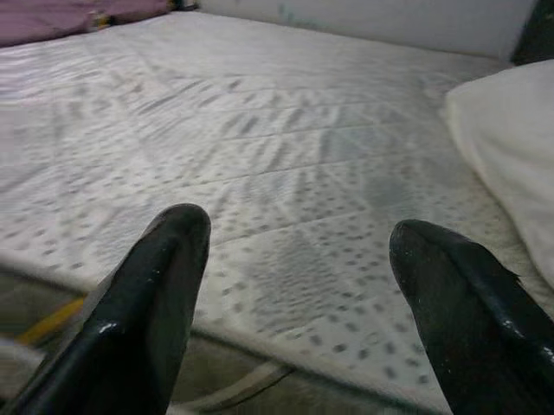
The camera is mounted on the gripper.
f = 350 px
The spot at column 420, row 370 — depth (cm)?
23.8 centimetres
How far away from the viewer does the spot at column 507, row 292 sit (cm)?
6.3 centimetres
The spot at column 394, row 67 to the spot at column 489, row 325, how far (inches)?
41.5 inches
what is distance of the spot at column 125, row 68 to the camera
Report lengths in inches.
28.0 inches
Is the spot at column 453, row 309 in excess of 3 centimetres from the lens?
yep
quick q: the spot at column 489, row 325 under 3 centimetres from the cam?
nope
